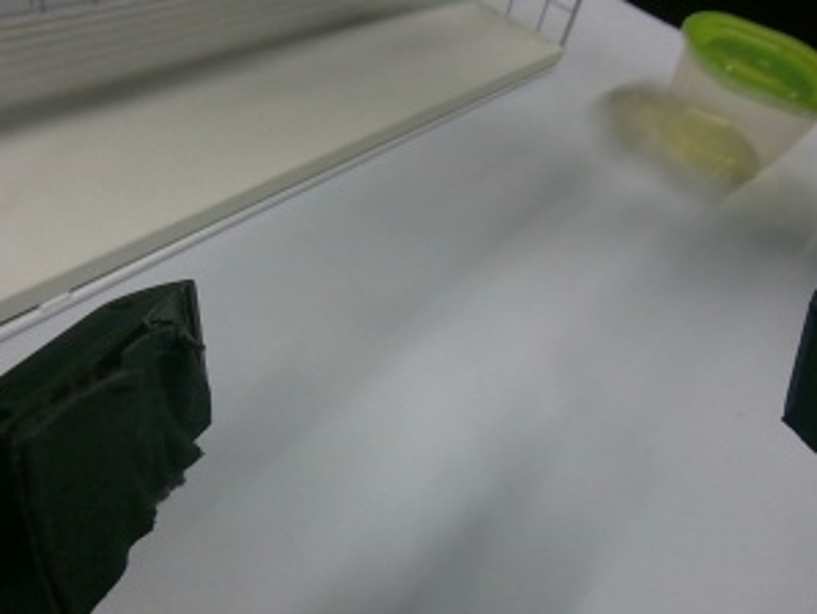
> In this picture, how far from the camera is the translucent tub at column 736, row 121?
0.341 m.
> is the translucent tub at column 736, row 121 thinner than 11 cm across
Yep.
